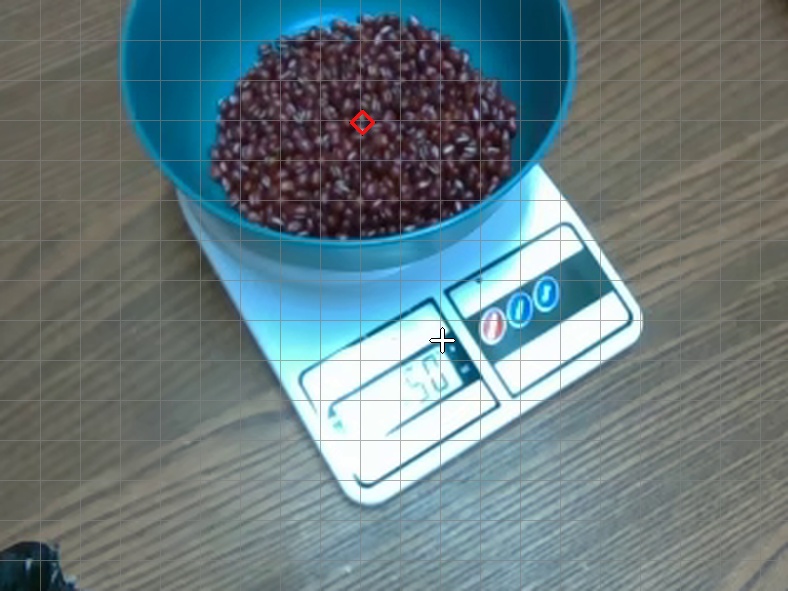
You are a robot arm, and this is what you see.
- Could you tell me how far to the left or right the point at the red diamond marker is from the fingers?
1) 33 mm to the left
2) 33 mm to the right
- 1
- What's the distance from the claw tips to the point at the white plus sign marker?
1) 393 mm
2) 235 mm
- 2
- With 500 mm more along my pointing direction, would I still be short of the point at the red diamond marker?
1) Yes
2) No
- 2
